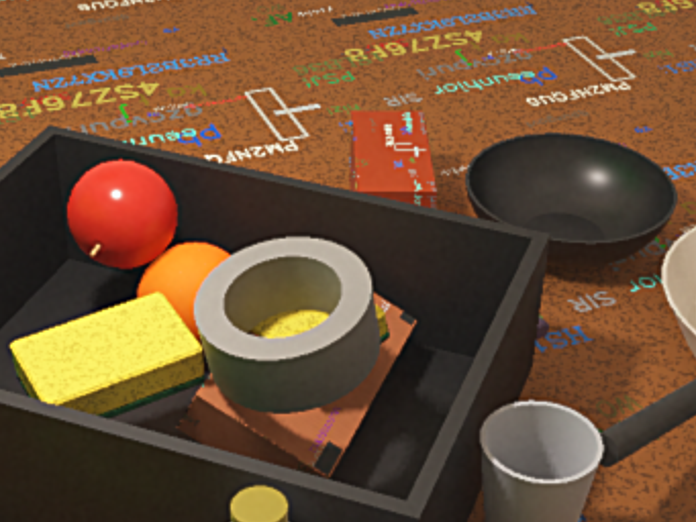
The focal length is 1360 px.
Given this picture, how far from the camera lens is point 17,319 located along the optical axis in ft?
3.452

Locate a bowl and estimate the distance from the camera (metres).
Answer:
(574, 194), 1.208 metres

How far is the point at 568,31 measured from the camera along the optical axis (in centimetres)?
151.6

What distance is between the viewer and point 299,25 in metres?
1.510

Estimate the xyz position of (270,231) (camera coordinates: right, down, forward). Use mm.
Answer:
(-59, -22, 1030)

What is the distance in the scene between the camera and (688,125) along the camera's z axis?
52.91 inches

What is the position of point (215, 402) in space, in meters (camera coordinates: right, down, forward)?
(-0.085, 0.091, 0.867)

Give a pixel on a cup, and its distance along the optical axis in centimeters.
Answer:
[529, 504], 80.3 centimeters

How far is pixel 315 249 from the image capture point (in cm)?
88.6

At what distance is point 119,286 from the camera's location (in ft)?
3.578

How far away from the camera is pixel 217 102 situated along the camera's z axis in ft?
4.450

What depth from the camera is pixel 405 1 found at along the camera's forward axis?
1.572 m
